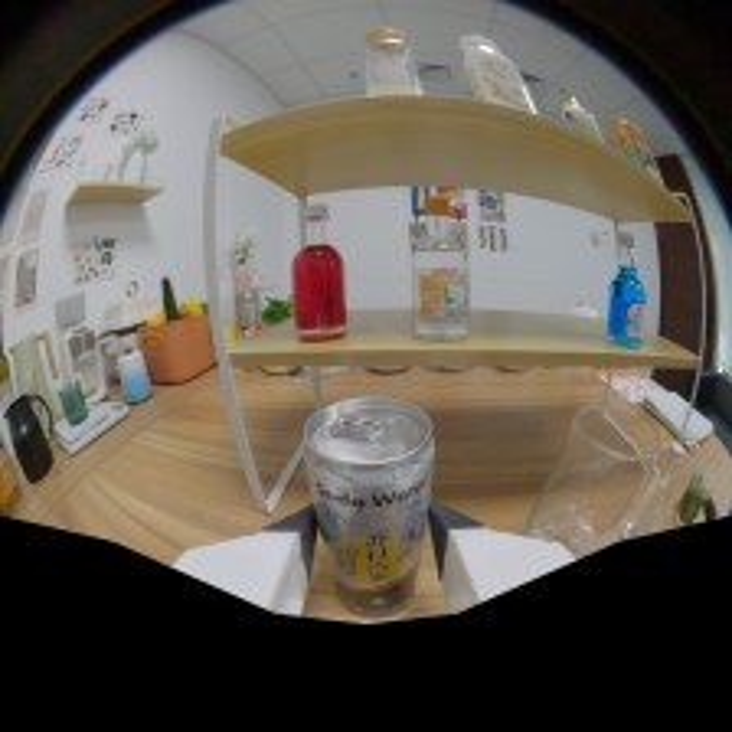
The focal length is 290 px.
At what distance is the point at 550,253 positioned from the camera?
165.0 centimetres

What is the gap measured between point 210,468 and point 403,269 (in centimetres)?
181.3

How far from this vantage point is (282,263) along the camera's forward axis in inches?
76.83

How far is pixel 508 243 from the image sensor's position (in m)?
1.689

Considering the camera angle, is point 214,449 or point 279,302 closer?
point 214,449

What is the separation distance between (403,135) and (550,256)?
6.906 feet

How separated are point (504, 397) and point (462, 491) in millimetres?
254

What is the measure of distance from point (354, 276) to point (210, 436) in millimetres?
1729

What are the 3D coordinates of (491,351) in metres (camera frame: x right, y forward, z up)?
(0.075, 0.159, 0.010)

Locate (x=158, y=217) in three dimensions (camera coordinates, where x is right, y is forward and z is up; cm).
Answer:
(-79.3, 74.4, 57.7)

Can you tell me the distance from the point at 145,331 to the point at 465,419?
0.706 meters

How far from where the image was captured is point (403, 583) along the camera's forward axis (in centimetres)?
11.5

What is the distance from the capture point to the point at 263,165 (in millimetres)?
192

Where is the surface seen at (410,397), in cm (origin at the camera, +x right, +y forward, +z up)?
(7.4, 47.7, -4.9)

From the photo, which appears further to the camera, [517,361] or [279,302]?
[279,302]

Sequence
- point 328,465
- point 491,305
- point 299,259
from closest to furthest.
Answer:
point 328,465
point 299,259
point 491,305

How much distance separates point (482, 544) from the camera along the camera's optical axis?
0.077 metres

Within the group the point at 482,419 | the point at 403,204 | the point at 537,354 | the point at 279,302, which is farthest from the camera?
the point at 403,204

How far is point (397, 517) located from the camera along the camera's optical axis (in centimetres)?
9.6

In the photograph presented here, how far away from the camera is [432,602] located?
5.62 inches

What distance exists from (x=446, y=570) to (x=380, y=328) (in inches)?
7.24

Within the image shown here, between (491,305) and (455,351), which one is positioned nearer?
(455,351)

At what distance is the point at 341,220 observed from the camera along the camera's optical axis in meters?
1.808
